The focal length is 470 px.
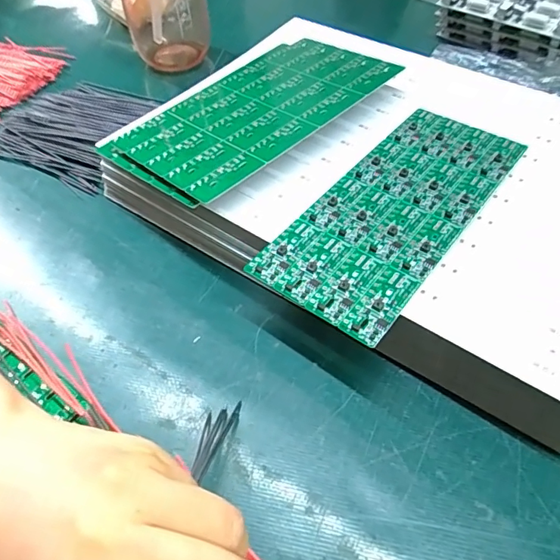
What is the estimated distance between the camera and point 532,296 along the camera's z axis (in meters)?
0.236

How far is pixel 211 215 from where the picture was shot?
0.945 feet

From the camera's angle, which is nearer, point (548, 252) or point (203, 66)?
point (548, 252)

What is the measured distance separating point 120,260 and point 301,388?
0.493 ft

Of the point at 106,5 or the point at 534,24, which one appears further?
the point at 106,5

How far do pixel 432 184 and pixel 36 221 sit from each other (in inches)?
10.67

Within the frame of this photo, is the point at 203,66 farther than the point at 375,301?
Yes

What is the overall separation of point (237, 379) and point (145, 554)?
0.120m

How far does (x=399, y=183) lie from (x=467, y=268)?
0.071 meters

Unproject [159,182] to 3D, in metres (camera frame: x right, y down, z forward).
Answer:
(-0.073, -0.059, 0.288)

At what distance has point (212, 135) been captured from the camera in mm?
308

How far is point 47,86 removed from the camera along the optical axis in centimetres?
43.8

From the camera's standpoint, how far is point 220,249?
0.299m

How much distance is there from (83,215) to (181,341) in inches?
5.31

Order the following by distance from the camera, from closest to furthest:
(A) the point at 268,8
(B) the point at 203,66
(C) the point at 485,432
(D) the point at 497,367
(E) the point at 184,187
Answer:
(D) the point at 497,367 → (C) the point at 485,432 → (E) the point at 184,187 → (B) the point at 203,66 → (A) the point at 268,8

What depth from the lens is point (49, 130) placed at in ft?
1.277

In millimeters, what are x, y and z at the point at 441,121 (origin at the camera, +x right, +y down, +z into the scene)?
(113, -111, 330)

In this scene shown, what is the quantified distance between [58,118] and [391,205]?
0.975ft

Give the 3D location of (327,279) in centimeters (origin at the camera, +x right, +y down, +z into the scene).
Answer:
(2.5, 0.0, 24.6)

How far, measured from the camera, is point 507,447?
22.8 cm

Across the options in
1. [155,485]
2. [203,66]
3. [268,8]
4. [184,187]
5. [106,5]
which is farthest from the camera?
[268,8]

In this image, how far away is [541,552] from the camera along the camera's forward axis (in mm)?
200

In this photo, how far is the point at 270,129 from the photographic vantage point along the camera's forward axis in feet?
1.005
